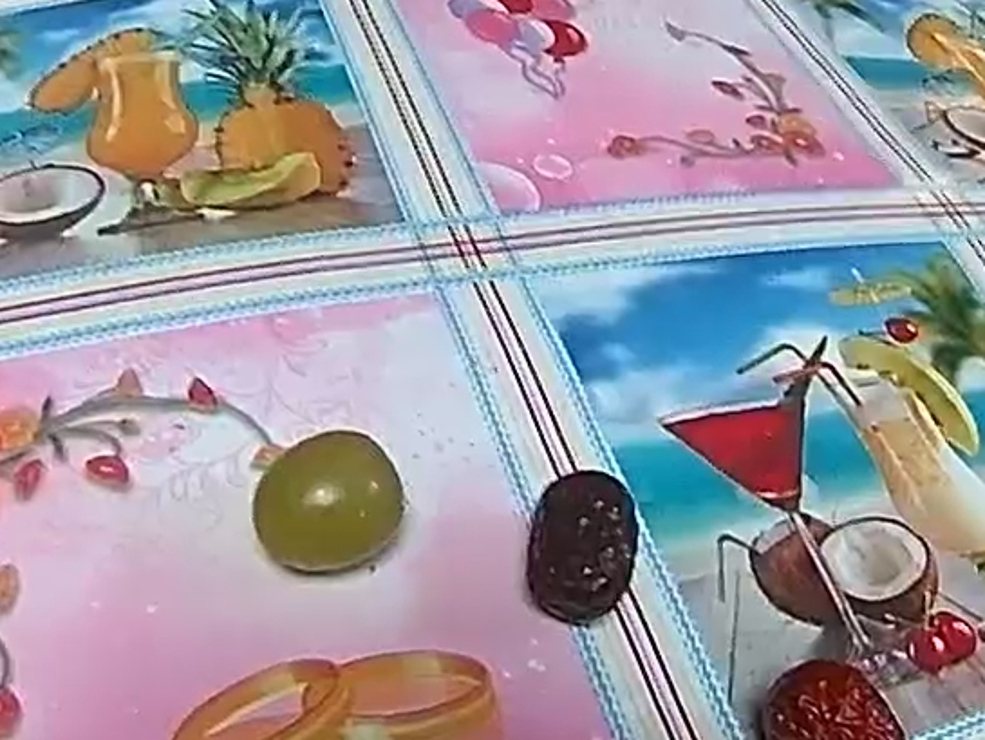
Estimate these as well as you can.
Operator: check: width of the green fruit at (329, 500) < 1cm? Reply YES or NO.
Robot: NO
Operator: Along the viewing direction, how far away is the green fruit at (329, 500), in centimeters?
Robot: 18.6cm
